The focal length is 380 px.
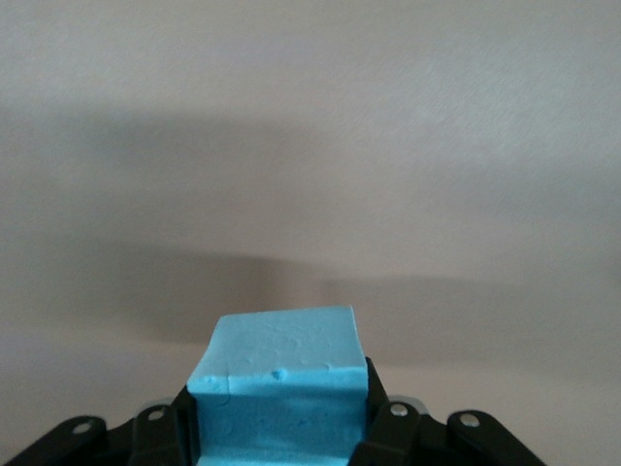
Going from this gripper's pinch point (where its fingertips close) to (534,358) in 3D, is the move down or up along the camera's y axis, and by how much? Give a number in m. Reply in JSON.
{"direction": "down", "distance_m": 0.029}

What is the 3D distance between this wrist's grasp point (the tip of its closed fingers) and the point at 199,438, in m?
0.050

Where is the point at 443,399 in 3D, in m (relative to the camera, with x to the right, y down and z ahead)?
(0.097, 0.122, 0.276)

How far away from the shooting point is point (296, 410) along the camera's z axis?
115 millimetres

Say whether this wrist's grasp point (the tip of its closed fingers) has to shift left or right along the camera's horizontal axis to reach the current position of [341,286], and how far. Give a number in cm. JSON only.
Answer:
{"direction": "right", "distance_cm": 3.0}

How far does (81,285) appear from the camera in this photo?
255 millimetres

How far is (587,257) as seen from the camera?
0.801ft

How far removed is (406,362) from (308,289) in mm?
89

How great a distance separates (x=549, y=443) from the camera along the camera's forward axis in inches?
11.21

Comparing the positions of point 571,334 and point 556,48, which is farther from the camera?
point 571,334

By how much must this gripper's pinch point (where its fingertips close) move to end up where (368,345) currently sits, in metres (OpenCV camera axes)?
(0.050, 0.018, 0.100)

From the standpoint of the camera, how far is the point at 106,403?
281 millimetres

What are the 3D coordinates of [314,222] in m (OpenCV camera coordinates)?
(0.001, -0.008, 0.241)

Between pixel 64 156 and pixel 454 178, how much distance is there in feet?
0.795

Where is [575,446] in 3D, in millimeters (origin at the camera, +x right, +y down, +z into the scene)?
(201, 162, 285)

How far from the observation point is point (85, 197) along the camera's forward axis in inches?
9.36

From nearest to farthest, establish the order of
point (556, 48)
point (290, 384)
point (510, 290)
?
point (290, 384), point (556, 48), point (510, 290)

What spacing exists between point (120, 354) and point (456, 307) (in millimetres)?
240

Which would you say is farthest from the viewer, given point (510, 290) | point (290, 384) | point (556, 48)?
point (510, 290)

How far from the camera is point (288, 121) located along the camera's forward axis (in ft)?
0.736

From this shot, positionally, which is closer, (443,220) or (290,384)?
(290,384)

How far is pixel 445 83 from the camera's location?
21.7 centimetres

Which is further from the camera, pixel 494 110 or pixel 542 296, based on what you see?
pixel 542 296

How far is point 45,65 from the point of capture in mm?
217

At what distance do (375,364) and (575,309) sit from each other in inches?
5.58

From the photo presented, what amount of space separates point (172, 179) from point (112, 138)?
4.3 cm

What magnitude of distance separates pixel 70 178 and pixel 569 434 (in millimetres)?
397
